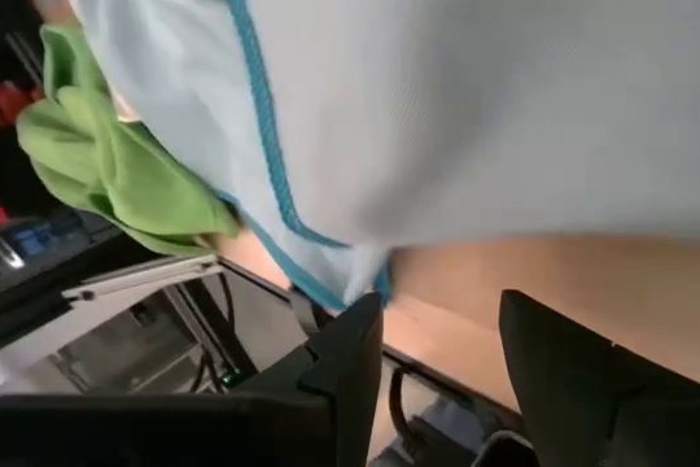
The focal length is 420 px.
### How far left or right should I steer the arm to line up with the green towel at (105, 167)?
In the left-right direction, the green towel is displaced from the claw by 18.4 centimetres left.

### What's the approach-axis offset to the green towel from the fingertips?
Ignoring sideways offset, the green towel is ahead of the fingertips along the approach axis by 14.7 centimetres.

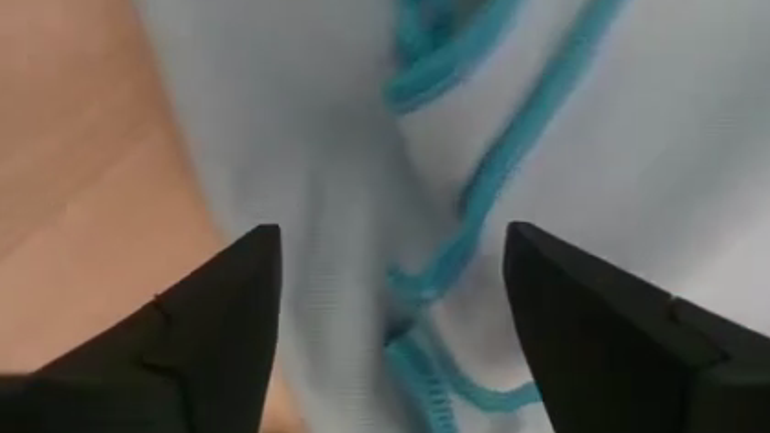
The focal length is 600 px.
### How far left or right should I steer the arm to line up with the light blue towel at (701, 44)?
In the left-right direction, the light blue towel at (701, 44) is displaced from the claw by 7.8 centimetres right.

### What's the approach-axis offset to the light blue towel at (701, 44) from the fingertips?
Ignoring sideways offset, the light blue towel at (701, 44) is ahead of the fingertips along the approach axis by 4.9 centimetres.

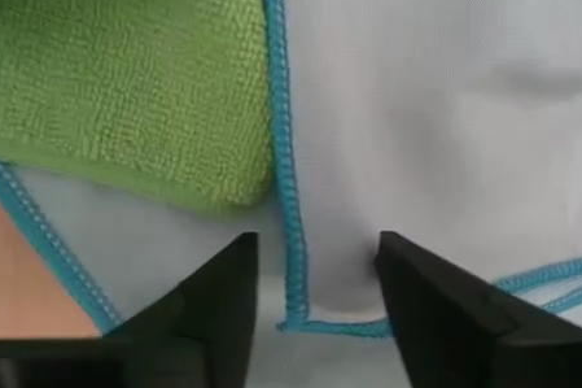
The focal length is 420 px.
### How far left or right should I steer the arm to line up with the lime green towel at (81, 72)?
In the left-right direction, the lime green towel at (81, 72) is displaced from the claw by 5.6 centimetres left.

